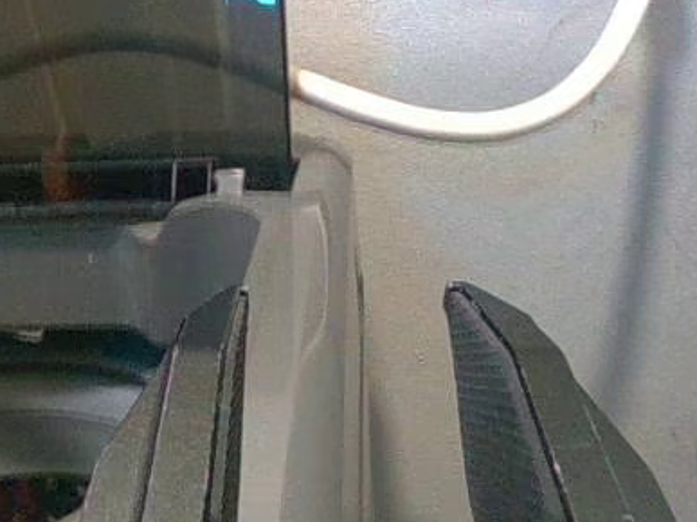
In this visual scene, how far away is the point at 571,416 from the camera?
0.275ft

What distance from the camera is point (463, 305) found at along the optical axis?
0.11 m

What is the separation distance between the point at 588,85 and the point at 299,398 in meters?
0.29

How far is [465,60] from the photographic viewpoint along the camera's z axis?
59.8 centimetres

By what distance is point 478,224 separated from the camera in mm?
635

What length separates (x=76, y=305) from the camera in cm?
42.8

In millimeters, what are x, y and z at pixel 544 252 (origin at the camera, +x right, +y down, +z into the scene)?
(168, -8, 648)

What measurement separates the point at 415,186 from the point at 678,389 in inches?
12.21

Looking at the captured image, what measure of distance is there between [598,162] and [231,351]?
0.58 meters

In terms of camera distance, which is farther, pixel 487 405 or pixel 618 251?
pixel 618 251

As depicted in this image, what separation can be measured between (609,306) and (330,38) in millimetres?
340

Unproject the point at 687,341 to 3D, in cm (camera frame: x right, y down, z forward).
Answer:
(29.8, 7.0, 67.9)

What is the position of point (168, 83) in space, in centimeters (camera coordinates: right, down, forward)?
(-10.5, -10.4, 40.9)

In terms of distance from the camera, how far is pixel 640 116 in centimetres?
60.8

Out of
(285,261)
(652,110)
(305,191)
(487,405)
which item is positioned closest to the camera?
(487,405)

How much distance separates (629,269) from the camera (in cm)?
65.5

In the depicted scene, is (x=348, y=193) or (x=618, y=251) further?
(x=618, y=251)

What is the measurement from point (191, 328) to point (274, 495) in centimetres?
9.0

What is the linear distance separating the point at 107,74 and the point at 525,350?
38.1 centimetres

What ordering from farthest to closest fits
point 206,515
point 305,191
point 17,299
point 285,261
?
point 17,299 > point 305,191 > point 285,261 > point 206,515

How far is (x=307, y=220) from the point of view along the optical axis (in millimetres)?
338

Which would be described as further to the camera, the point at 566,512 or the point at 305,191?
the point at 305,191

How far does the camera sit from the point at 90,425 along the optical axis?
500 millimetres
